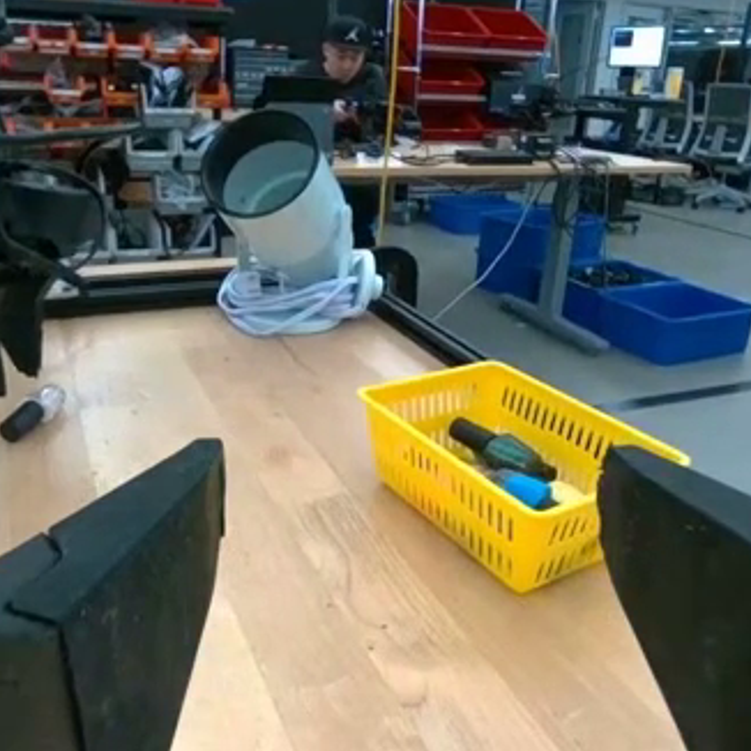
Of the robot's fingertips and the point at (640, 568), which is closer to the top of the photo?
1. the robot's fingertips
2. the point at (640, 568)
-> 1
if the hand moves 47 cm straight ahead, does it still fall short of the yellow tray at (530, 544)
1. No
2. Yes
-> 1
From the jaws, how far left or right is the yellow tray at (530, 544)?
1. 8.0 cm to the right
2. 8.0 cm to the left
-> 1
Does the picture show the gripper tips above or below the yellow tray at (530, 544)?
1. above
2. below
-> 1
